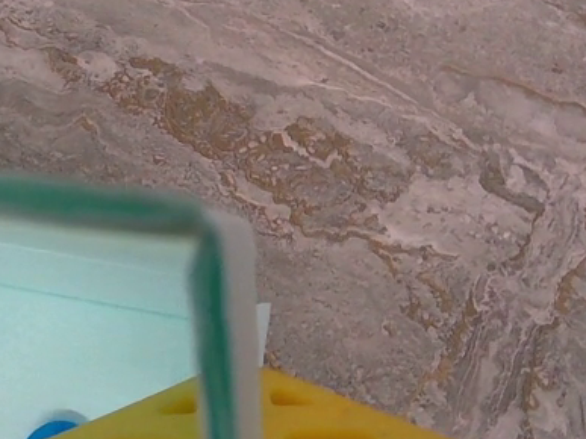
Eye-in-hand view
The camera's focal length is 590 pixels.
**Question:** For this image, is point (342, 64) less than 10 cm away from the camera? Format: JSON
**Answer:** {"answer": false}

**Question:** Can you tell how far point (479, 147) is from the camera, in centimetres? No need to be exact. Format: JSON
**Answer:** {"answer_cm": 23}

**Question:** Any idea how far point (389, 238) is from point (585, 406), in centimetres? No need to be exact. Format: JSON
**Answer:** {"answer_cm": 8}

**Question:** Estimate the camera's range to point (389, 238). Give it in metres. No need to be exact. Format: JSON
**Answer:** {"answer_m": 0.22}

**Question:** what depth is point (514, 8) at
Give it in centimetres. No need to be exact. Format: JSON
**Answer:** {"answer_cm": 26}

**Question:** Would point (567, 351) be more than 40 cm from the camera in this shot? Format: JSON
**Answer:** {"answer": false}

